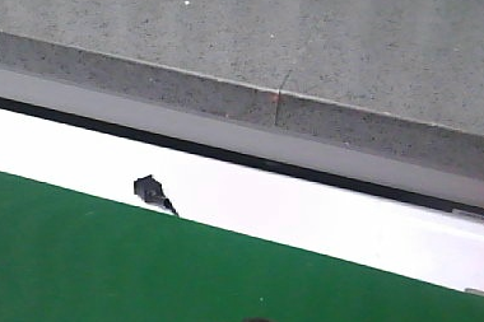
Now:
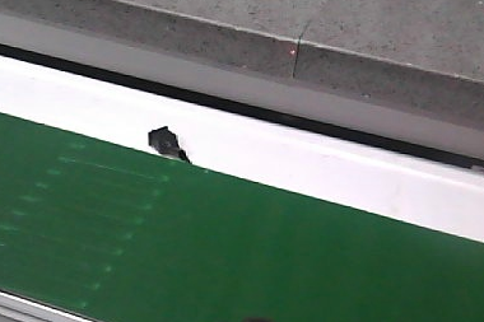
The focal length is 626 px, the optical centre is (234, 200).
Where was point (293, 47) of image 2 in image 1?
[274, 97]
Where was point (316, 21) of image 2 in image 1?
[296, 70]
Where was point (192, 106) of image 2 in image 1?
[177, 153]
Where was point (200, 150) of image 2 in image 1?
[184, 200]
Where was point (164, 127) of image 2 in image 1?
[149, 176]
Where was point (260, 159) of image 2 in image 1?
[244, 206]
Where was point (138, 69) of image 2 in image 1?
[123, 118]
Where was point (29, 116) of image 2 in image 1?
[15, 166]
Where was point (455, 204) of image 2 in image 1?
[436, 248]
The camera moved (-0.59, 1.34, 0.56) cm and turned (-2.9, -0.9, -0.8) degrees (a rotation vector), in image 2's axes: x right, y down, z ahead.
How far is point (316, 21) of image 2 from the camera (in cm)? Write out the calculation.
In image 1: (296, 70)
Lens distortion: small
With the camera's turn undone = (296, 70) rotated by (2.9, 0.9, 0.8) degrees = (309, 37)
Disparity in y = 37 - 21 = 16 px
Pixels from centre = 37 - 200 = -163 px
Depth = (focal length * move down - pixels from centre * move ahead) / disparity = (626 * 1.34 - (-163) * 0.56) / 16 = (838.84 - (-91.28)) / 16 = 930.12 / 16 = 58.1 cm
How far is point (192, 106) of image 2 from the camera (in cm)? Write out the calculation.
In image 1: (177, 153)
Lens distortion: small
With the camera's turn undone = (177, 153) rotated by (2.9, 0.9, 0.8) degrees = (188, 120)
Disparity in y = 120 - 106 = 14 px
Pixels from centre = 120 - 200 = -80 px
Depth = (focal length * move down - pixels from centre * move ahead) / disparity = (626 * 1.34 - (-80) * 0.56) / 14 = (838.84 - (-44.8)) / 14 = 883.64 / 14 = 63.1 cm
